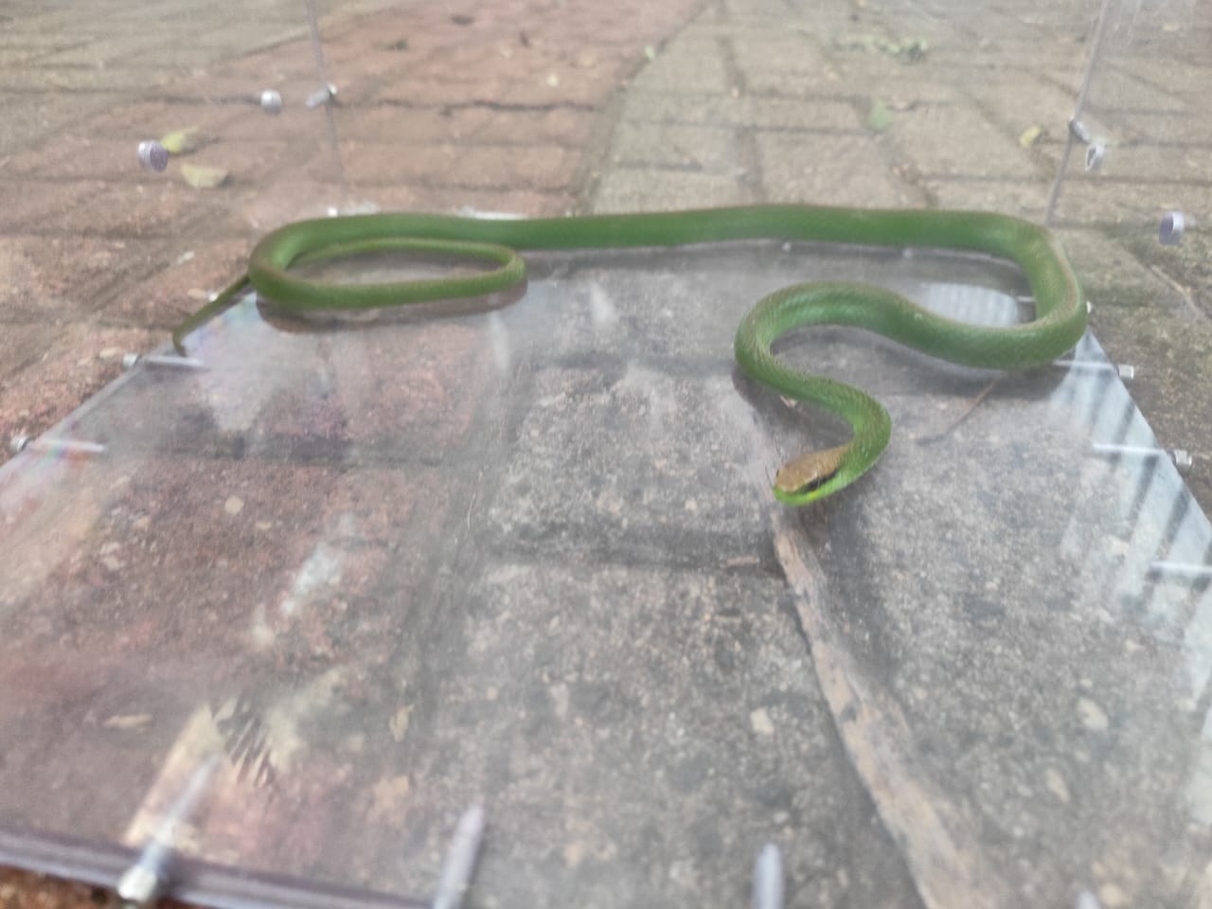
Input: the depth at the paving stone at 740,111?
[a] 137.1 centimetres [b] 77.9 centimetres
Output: b
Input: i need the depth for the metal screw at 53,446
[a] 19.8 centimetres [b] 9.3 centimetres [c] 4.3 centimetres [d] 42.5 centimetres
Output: d
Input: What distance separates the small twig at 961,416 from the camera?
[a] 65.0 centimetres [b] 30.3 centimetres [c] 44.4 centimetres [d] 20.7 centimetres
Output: c
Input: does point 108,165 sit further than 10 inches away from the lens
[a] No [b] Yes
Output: b
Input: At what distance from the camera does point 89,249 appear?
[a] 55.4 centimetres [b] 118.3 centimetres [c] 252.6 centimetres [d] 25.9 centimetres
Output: a
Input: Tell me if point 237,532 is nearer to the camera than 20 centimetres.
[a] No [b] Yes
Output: a
